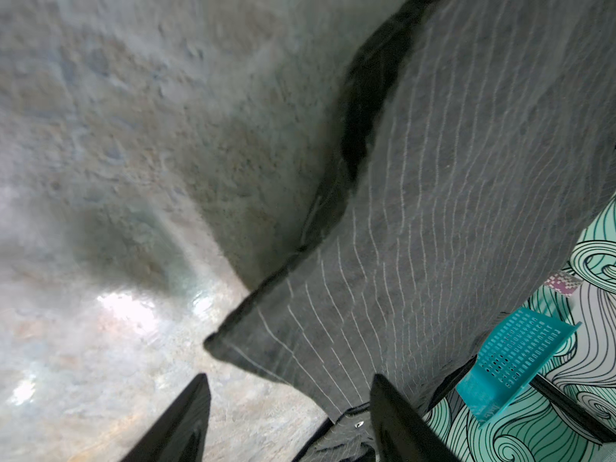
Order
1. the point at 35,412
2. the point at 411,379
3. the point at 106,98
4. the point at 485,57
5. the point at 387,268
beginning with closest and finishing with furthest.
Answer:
1. the point at 106,98
2. the point at 35,412
3. the point at 485,57
4. the point at 387,268
5. the point at 411,379

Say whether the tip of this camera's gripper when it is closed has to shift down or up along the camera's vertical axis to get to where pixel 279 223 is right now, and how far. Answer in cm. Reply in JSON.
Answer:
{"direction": "up", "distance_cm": 5.6}

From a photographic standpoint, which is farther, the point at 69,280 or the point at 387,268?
the point at 387,268

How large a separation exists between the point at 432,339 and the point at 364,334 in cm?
20.2

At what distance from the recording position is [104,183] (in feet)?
0.22

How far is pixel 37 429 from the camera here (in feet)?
0.29

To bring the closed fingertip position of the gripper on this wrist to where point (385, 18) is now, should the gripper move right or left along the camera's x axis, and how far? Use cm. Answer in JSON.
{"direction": "right", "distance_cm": 3.4}

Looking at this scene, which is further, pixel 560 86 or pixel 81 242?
pixel 560 86

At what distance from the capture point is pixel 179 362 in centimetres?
11.3

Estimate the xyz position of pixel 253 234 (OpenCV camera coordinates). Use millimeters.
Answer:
(-23, 1, 104)

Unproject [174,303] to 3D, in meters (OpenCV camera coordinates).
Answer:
(-0.052, 0.027, 0.097)

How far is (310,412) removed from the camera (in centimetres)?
24.1

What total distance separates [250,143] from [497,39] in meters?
0.11

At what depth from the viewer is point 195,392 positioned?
7.7 cm

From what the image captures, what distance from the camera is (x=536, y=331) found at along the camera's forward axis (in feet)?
2.00

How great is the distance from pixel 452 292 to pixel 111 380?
0.963 feet

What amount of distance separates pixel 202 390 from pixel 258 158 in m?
0.07

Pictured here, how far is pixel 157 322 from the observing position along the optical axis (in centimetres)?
9.7

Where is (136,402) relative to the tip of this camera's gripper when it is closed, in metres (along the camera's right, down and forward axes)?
(-0.069, 0.019, 0.017)

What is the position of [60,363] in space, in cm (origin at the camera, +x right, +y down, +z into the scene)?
(-8.5, 4.2, 8.1)

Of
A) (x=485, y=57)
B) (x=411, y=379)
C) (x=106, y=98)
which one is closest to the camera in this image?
(x=106, y=98)

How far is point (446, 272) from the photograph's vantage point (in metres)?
0.25

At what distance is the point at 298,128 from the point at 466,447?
1.03 metres

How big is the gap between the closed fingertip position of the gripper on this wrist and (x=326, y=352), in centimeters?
8.4

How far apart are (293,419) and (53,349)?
204 mm

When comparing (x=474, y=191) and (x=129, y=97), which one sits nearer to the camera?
(x=129, y=97)

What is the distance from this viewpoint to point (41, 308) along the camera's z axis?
0.231ft
